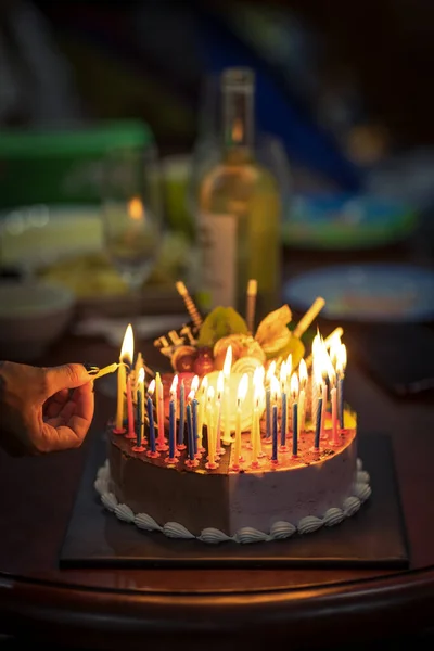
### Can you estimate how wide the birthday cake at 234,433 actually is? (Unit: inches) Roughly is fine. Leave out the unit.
9

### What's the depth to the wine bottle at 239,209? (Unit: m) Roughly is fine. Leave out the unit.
1.95

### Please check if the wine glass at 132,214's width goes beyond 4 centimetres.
Yes.

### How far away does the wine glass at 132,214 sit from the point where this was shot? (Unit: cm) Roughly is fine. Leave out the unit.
191

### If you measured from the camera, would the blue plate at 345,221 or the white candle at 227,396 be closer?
white candle

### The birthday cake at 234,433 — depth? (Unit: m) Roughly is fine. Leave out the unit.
1.41

